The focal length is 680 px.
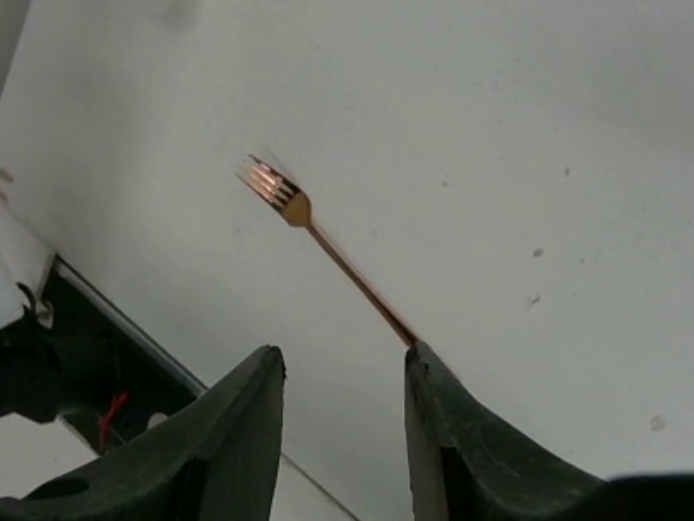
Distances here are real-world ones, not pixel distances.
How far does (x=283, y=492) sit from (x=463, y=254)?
0.692 ft

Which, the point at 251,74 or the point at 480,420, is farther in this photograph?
the point at 251,74

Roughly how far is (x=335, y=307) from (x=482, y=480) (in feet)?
1.24

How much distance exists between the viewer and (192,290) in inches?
20.51

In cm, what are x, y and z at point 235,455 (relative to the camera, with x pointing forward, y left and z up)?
(9.4, 1.5, -2.7)

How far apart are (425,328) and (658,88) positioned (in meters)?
0.19

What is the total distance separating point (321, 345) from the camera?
0.46 m

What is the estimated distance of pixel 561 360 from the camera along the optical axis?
36.9cm

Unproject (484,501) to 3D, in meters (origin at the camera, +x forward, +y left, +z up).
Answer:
(0.066, -0.014, -0.024)

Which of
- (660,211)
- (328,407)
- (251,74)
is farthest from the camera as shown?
(251,74)

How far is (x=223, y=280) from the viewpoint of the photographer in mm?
503

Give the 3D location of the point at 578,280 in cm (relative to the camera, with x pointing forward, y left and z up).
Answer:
(36.4, -12.6, -1.1)

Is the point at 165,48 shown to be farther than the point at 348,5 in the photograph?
Yes

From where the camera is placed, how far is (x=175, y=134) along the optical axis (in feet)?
1.74

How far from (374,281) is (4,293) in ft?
0.78

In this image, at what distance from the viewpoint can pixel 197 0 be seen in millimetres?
520

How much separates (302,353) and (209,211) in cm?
13.2

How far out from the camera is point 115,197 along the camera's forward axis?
569mm

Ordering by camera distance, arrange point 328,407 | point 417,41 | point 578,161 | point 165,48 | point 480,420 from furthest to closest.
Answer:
point 165,48
point 328,407
point 417,41
point 578,161
point 480,420

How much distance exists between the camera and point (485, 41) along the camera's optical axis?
393 millimetres

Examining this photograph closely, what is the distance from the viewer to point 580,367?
364 mm

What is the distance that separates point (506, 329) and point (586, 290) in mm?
51

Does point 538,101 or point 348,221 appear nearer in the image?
point 538,101
